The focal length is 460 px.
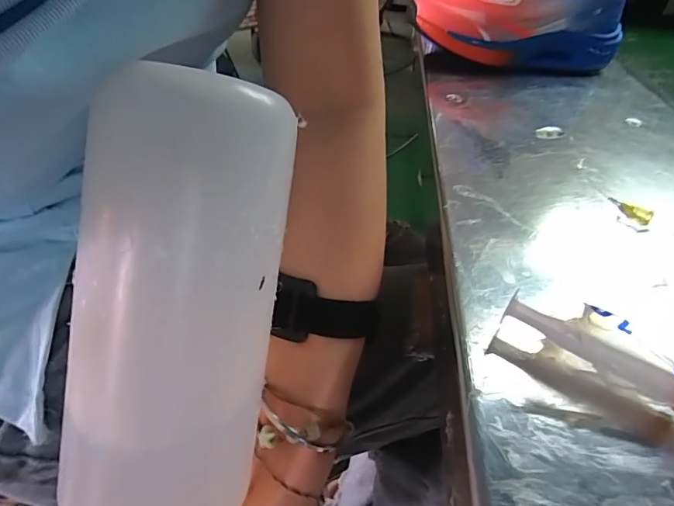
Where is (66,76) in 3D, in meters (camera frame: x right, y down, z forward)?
(-0.094, -0.061, 0.164)

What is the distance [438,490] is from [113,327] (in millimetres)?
251

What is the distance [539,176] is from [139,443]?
0.27 metres

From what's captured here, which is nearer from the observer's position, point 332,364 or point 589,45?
point 332,364

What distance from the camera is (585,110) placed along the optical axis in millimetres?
403

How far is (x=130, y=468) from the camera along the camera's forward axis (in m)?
0.21

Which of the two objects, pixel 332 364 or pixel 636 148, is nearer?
pixel 332 364

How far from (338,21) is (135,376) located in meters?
0.20

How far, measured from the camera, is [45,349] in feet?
0.86

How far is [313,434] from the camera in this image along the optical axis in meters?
0.24

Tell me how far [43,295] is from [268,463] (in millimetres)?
159

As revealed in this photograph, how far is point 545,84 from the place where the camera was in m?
0.44

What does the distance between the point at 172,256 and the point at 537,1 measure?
16.72 inches

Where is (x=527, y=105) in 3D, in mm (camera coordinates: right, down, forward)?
(164, -127, 396)

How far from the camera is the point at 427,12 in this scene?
17.45 inches

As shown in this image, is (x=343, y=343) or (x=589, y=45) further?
(x=589, y=45)

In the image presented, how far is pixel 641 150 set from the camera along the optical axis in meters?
0.34

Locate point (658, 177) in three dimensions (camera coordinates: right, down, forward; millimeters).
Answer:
(222, -52, 315)

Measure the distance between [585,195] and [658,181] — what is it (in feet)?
0.25

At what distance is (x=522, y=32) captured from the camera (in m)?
0.44

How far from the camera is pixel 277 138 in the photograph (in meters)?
0.21

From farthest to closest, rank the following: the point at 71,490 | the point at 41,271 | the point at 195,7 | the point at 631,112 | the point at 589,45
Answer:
the point at 589,45 > the point at 631,112 > the point at 41,271 > the point at 71,490 > the point at 195,7

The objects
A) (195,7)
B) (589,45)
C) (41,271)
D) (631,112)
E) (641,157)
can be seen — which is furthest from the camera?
(589,45)
